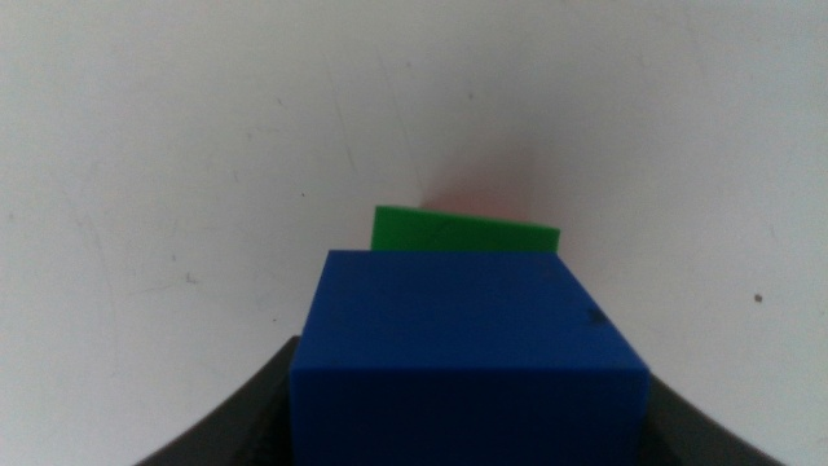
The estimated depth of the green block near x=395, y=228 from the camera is 187 mm.
